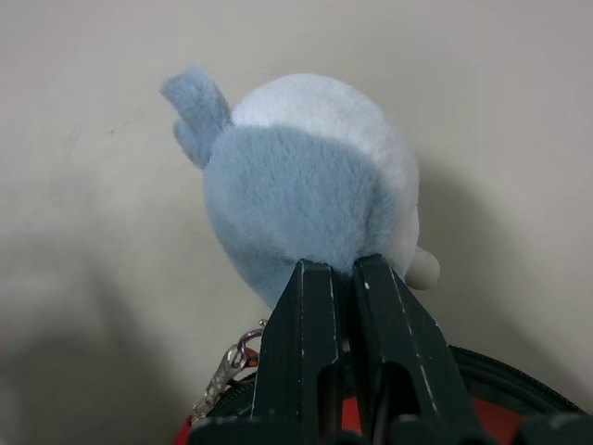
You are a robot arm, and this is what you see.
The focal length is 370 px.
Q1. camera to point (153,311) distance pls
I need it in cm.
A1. Approx. 16.3 centimetres

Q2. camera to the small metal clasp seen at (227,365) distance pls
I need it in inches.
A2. Approx. 5.6 inches

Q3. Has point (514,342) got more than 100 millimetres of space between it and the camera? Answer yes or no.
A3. Yes

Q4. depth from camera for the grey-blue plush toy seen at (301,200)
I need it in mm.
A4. Approx. 88 millimetres

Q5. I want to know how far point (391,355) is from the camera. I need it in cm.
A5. Approx. 6.2 centimetres

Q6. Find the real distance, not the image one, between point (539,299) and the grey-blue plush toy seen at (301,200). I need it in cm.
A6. Approx. 10.8 centimetres

